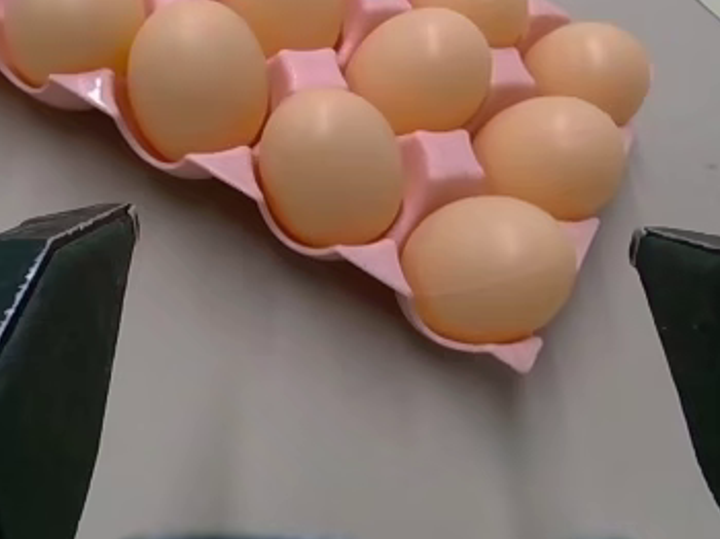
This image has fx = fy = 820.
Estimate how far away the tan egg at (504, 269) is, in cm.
21.8
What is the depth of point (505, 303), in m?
0.205
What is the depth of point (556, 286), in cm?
21.0
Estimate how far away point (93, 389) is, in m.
0.083
